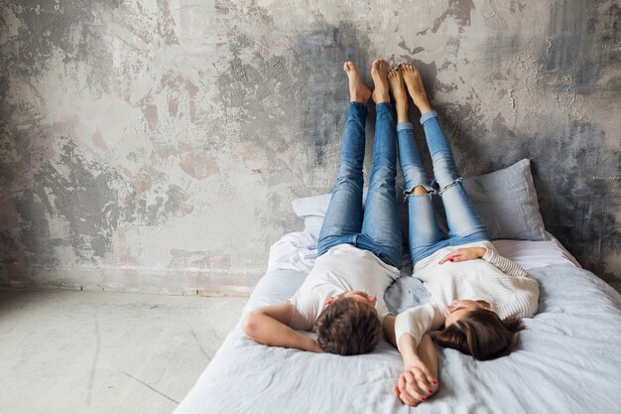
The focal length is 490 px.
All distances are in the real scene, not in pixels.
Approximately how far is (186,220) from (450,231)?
5.09 ft

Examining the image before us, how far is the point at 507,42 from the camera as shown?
8.09 ft

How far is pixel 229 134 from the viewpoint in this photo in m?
2.79

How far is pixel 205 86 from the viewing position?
108 inches

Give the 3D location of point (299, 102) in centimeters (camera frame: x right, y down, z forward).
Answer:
(-6, -57, 268)

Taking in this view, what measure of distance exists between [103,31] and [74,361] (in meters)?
1.76

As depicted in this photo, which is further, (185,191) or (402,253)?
(185,191)

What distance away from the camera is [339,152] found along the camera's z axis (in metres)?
2.72

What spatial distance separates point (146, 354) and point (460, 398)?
165 centimetres

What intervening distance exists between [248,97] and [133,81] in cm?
68

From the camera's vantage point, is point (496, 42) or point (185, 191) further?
point (185, 191)

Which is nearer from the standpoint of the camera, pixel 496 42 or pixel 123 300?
pixel 496 42

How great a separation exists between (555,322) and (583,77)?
1.40 m

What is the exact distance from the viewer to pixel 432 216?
2.38 meters

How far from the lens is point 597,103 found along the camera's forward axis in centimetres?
248

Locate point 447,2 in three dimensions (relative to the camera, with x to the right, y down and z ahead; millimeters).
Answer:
(688, -1023, 2451)

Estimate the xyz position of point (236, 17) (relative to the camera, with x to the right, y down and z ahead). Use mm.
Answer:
(-395, -1013, 2617)

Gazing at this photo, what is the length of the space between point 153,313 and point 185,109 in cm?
118

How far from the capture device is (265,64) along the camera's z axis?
8.70 feet

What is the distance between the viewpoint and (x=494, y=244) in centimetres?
246

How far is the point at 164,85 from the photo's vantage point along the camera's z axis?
9.07 feet
